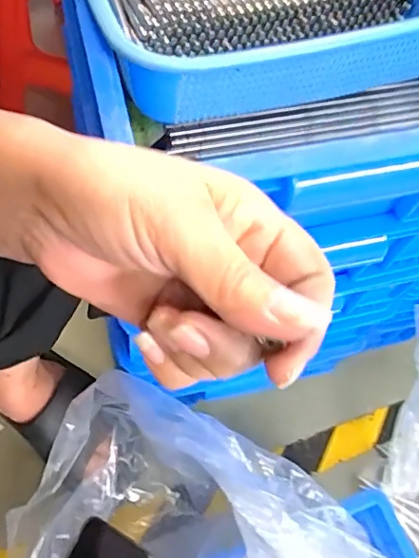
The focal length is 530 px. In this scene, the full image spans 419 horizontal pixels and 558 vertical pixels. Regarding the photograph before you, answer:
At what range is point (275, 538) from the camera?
41.4 centimetres

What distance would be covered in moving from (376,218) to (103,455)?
1.359 ft

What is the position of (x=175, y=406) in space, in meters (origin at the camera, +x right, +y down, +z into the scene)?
(-0.031, 0.098, 0.462)

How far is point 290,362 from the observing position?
0.622 feet

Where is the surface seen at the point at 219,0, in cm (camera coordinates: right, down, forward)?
(0.8, -21.3, 37.4)

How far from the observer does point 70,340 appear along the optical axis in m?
0.742

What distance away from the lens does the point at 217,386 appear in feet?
2.152

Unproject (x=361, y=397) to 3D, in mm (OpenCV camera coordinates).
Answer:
(199, 147, 782)

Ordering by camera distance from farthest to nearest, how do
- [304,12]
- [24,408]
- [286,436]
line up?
1. [286,436]
2. [24,408]
3. [304,12]

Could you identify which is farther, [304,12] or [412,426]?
[412,426]

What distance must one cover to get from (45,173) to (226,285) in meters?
0.080

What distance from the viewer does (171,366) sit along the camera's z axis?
0.217 meters

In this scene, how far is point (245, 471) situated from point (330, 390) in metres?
0.369

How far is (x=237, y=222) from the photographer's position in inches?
7.97

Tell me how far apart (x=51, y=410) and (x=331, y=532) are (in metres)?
0.325

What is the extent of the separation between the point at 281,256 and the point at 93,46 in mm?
193

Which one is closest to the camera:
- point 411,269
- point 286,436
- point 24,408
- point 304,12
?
point 304,12

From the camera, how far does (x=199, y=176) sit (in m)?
0.199

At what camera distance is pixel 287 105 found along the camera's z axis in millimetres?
372

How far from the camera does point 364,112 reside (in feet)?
1.343

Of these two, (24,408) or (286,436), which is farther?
(286,436)

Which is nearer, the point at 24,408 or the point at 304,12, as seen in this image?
the point at 304,12

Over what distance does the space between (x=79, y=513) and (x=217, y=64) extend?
46.8cm
